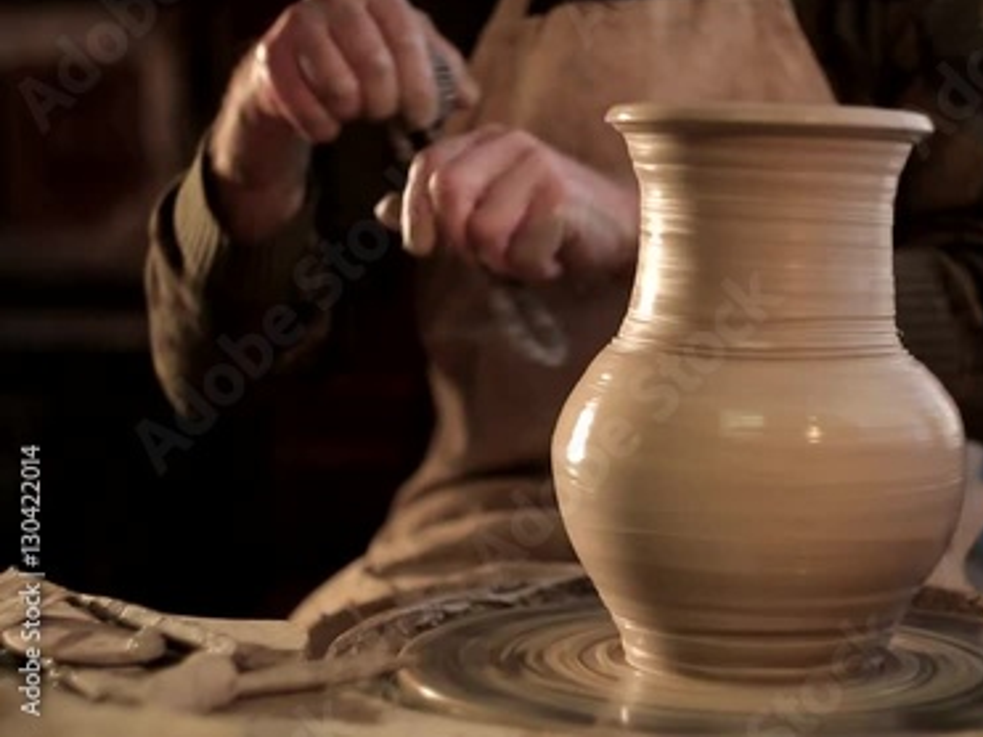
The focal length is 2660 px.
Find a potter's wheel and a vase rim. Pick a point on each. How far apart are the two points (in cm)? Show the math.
Potter's wheel: pixel (841, 701), depth ≈ 112.2 cm
Vase rim: pixel (775, 117), depth ≈ 111.5 cm
Difference across the image ≈ 24.7 cm
Depth difference = 112.2 − 111.5 = 0.7 cm
Total distance = √(difference across the image² + depth difference²) = √(24.7² + 0.7²) = 24.7 cm
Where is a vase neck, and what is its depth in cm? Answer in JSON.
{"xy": [764, 242], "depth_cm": 114.1}
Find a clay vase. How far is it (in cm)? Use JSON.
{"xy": [759, 401], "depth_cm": 111.9}
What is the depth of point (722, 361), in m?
1.134
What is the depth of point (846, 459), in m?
1.115
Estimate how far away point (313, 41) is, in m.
1.552
